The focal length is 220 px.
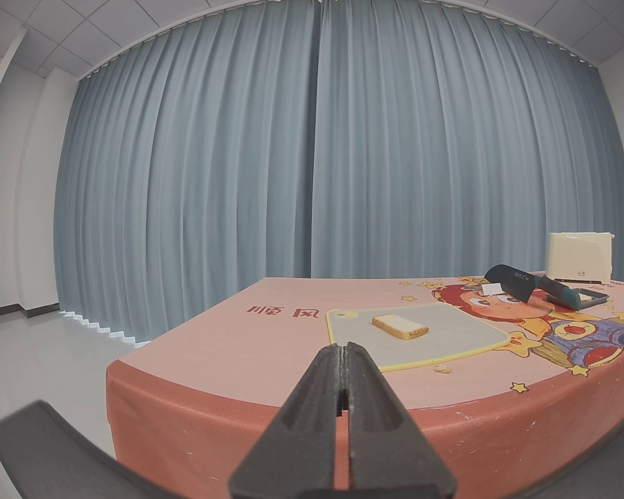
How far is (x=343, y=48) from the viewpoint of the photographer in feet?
3.670

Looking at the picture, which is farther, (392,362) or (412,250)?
(412,250)

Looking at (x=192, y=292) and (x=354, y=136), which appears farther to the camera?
(x=192, y=292)

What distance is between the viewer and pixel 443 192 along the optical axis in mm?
1108

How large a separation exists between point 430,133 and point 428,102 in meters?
0.222

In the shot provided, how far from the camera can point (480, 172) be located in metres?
1.050

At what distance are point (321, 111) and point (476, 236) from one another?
1197mm

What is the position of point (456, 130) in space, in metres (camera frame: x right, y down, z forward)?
(0.883, -0.736, 1.067)

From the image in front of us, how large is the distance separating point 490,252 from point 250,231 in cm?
150.1

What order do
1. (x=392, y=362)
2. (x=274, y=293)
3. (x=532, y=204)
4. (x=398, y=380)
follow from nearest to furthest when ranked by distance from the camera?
(x=398, y=380)
(x=392, y=362)
(x=274, y=293)
(x=532, y=204)

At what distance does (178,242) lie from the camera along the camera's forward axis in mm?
1375

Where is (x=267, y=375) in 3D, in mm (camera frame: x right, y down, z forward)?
(-51, 139, 224)

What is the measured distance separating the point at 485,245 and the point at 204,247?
1.746 metres

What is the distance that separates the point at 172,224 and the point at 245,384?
1492 mm

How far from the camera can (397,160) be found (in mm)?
1137

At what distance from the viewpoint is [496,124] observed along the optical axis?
101.3cm

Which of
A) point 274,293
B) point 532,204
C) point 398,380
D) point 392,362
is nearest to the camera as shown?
point 398,380

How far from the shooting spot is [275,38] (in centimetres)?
117.0

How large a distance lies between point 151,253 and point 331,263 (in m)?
1.296

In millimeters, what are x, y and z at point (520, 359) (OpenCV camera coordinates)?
(248, 140, 181)

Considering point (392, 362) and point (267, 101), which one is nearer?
point (392, 362)

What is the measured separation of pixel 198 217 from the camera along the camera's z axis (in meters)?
1.345

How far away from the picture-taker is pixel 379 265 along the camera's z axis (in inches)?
47.50
